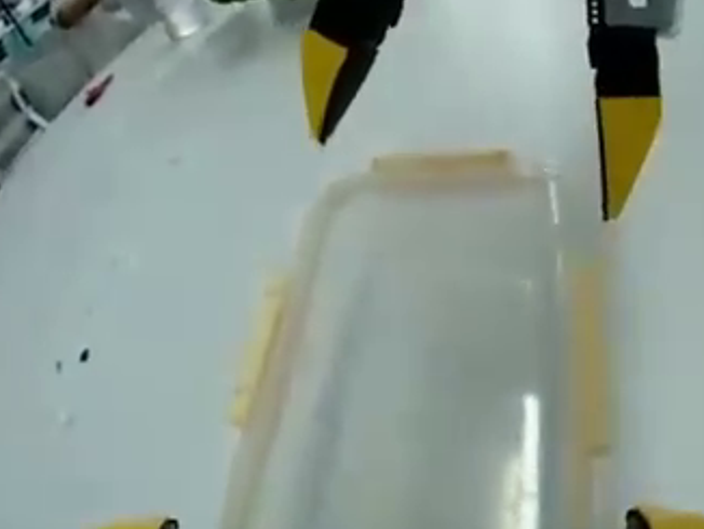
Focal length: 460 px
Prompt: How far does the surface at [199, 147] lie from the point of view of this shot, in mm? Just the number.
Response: 427

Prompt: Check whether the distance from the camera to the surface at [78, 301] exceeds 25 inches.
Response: No

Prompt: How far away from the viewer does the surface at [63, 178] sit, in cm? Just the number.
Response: 54.6

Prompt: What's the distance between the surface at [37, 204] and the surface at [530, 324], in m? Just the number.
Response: 0.636

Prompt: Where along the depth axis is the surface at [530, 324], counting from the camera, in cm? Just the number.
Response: 20.9

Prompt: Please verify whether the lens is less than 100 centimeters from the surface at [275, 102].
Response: Yes

